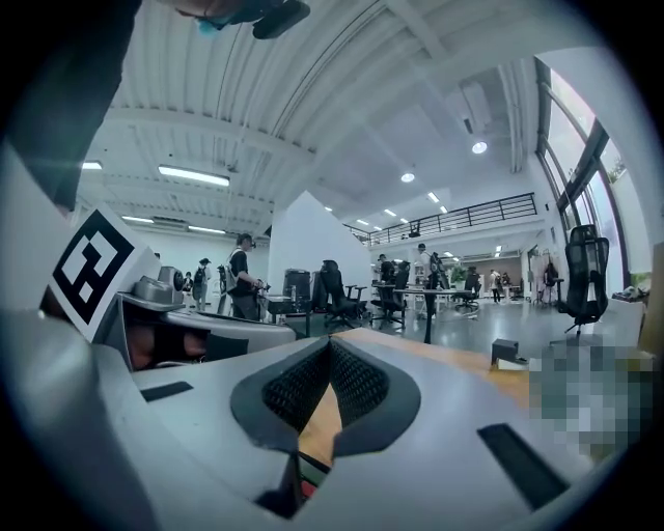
Say the depth of the spot at pixel 270,168.
Answer:
7.6 ft
closer to camera: the spot at pixel 311,155 or the spot at pixel 400,272?
Answer:
The spot at pixel 311,155
Judging from the image, how far is the spot at pixel 270,168 from the spot at pixel 474,285?
Answer:
17.7 ft
